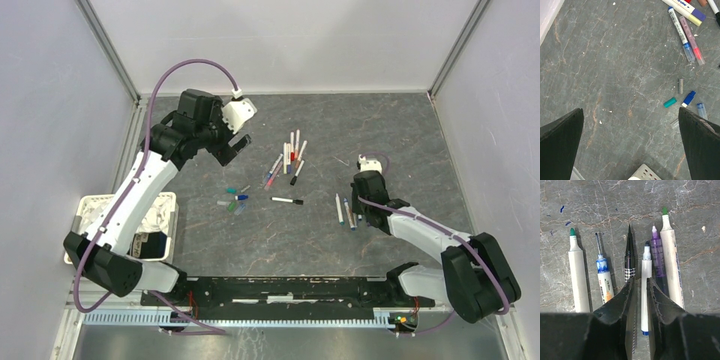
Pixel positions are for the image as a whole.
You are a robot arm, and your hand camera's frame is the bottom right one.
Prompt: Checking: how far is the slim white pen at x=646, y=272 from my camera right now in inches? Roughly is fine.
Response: 6

